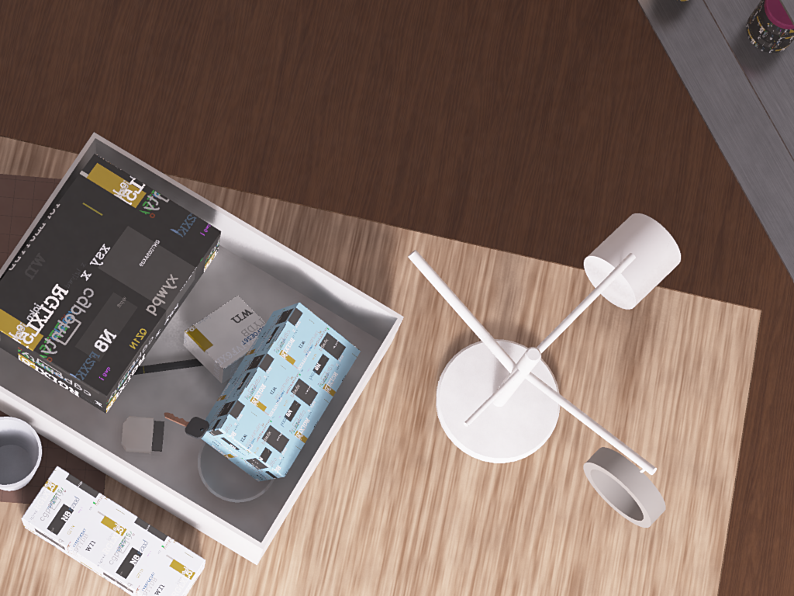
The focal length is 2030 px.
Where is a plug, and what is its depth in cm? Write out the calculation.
Position in the image: (143, 434)
Opposite edges: (123, 433), (163, 436)
Size in the image = √((163 - 123)² + (436 - 433)²) = 40 px
True size ≈ 4.5 cm
Depth = focal length · true size / size in the image = 2030 · 4.5 / 40 = 228.4 cm
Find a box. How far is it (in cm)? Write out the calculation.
Position in the image: (279, 393)
Opposite edges: (234, 463), (324, 322)
Size in the image = √((324 - 234)² + (463 - 322)²) = 167 px
True size ≈ 18.4 cm
Depth = focal length · true size / size in the image = 2030 · 18.4 / 167 = 223.7 cm
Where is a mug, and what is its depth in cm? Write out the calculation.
Position in the image: (645, 265)
Opposite edges: (609, 235), (655, 285)
Size in the image = √((655 - 609)² + (285 - 235)²) = 68 px
True size ≈ 7.5 cm
Depth = focal length · true size / size in the image = 2030 · 7.5 / 68 = 223.9 cm
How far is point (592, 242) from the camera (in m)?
3.390
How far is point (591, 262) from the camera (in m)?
2.268
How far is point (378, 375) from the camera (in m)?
2.341
